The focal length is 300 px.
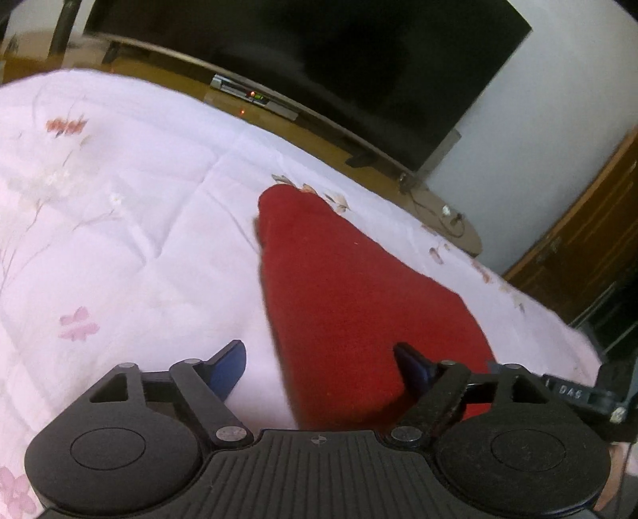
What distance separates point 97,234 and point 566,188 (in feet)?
6.124

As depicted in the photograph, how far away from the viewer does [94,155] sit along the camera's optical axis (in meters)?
0.159

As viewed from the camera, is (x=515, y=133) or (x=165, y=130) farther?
(x=515, y=133)

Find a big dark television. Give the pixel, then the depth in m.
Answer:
(319, 64), 0.637 m

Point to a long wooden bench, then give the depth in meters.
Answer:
[278,119], 0.726 meters

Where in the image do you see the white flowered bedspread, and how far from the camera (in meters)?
(119, 223), 0.142 meters

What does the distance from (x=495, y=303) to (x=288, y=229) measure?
0.374 m

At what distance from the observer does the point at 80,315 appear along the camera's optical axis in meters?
0.099

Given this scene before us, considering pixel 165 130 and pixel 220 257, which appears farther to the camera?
pixel 165 130

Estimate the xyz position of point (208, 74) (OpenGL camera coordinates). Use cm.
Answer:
(-30.6, 54.4, -64.0)

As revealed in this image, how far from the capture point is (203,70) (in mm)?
628

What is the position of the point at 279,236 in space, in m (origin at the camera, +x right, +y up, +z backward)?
(-0.026, 0.024, -0.191)

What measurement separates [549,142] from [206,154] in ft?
5.066

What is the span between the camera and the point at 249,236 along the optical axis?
20.1 centimetres

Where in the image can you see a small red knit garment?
(351, 303)

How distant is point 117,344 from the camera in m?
0.104

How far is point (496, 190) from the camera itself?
1222 mm

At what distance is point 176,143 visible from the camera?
23.0cm

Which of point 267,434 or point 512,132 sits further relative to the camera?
point 512,132

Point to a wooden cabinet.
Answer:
[577, 248]

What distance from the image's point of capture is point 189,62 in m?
0.597

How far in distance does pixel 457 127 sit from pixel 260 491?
131.5 cm
